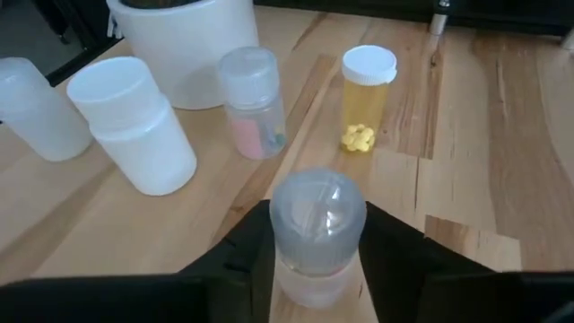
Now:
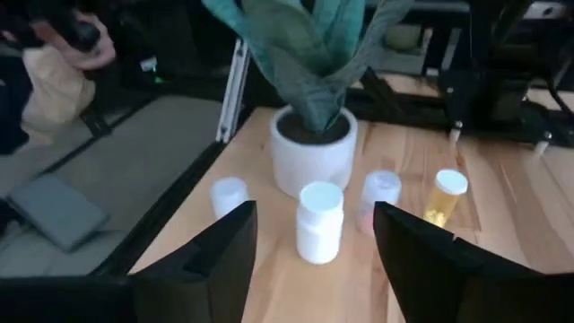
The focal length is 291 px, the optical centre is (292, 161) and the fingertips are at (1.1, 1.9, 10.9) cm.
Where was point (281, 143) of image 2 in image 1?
[117, 12]
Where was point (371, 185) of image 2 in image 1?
[225, 72]
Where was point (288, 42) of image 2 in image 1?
out of view
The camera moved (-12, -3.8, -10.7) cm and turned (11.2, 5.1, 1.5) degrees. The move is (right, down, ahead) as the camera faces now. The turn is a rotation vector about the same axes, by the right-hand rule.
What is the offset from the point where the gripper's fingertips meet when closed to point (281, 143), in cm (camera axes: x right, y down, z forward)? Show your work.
Match in image 1: (117, 12)
Lens distortion: small
With the camera's turn undone = (117, 12) rotated by (-11.2, -5.1, -1.5) degrees = (92, 76)
Parallax in x = 92 - 281 = -189 px
Pixels from centre = 92 - 292 = -200 px
Depth = (focal length · move right - pixels from centre · move ahead) / parallax = (291 · (-12) - (-200) · (-10.7)) / (-189) = (-3492 - 2140) / (-189) = -5632 / (-189) = 29.8 cm
Right of the camera = (x - centre x) · depth / focal length = (281 - 292) · 29.8 / 291 = -1.1 cm
Down from the camera = (y - centre y) · depth / focal length = (143 - 161) · 29.8 / 291 = -1.8 cm
Offset = (right, down, depth) - fingertips = (-1.1, -1.8, 29.8) - (1.1, 1.9, 10.9) = (-2.2, -3.7, 18.9) cm
Between the fingers? no
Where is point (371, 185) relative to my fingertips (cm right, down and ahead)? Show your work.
Match in image 1: (225, 72)
Lens distortion: small
With the camera's turn undone = (225, 72) rotated by (-11.2, -5.1, -1.5) degrees = (199, 132)
Parallax in x = 199 - 371 = -172 px
Pixels from centre = 199 - 292 = -93 px
Depth = (focal length · move right - pixels from centre · move ahead) / parallax = (291 · (-12) - (-93) · (-10.7)) / (-172) = (-3492 - 995.1) / (-172) = -4487.1 / (-172) = 26.1 cm
Right of the camera = (x - centre x) · depth / focal length = (371 - 292) · 26.1 / 291 = 7.1 cm
Down from the camera = (y - centre y) · depth / focal length = (185 - 161) · 26.1 / 291 = 2.2 cm
Offset = (right, down, depth) - fingertips = (7.1, 2.2, 26.1) - (1.1, 1.9, 10.9) = (6.0, 0.3, 15.2) cm
Between the fingers? no
